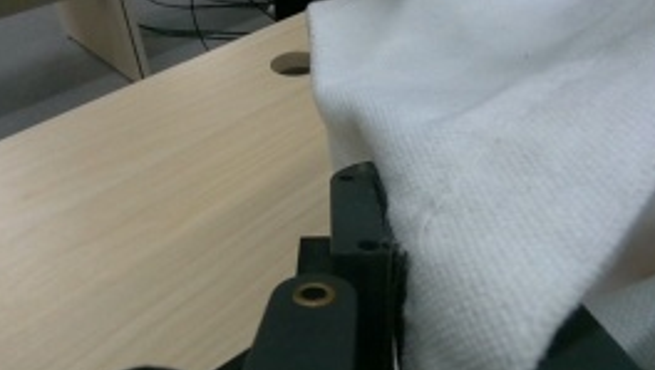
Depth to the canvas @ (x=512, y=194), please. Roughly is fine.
3 inches
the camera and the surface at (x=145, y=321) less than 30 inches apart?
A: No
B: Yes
B
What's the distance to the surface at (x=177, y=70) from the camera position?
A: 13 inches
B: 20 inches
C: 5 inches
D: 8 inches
B
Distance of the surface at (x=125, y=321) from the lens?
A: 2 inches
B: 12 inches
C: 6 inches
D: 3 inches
B
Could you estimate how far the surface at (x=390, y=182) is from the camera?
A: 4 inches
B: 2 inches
A
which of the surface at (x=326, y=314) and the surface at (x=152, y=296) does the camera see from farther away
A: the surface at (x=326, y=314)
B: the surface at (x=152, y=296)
B
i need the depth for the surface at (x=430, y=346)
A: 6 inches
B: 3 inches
B
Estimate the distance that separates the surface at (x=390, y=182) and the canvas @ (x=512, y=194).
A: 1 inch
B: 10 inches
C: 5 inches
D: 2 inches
A
